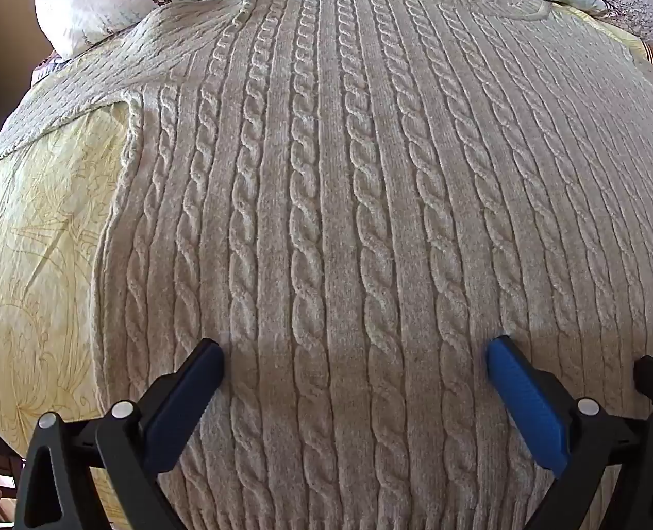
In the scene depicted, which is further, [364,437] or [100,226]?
[100,226]

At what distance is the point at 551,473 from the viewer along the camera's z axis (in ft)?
0.27

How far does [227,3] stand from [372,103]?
20.9cm

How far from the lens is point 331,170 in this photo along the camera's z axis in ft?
0.44

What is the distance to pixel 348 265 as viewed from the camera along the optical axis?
4.65 inches

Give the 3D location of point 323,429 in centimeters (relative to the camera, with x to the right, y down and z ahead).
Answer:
(-0.2, 5.7, 10.0)

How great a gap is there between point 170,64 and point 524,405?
279 millimetres

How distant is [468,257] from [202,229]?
109 millimetres

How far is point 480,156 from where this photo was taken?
13.4 cm

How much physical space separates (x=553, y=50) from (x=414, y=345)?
26.4 centimetres

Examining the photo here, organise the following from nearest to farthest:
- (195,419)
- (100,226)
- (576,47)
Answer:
1. (195,419)
2. (100,226)
3. (576,47)

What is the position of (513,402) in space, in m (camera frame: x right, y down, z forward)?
(0.058, 0.044, 0.081)

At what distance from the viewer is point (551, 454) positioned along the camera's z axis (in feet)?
0.17

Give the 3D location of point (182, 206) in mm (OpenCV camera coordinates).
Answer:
(-67, -26, 133)

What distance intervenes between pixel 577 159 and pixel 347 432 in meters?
0.18

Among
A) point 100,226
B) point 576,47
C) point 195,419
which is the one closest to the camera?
point 195,419

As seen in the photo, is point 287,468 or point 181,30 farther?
point 181,30

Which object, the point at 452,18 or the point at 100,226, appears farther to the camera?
the point at 452,18

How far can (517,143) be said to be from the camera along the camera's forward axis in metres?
0.13

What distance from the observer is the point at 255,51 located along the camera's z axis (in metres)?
0.17

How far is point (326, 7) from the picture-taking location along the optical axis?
7.69 inches

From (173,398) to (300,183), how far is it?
3.80 inches

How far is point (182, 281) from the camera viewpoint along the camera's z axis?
0.396 feet
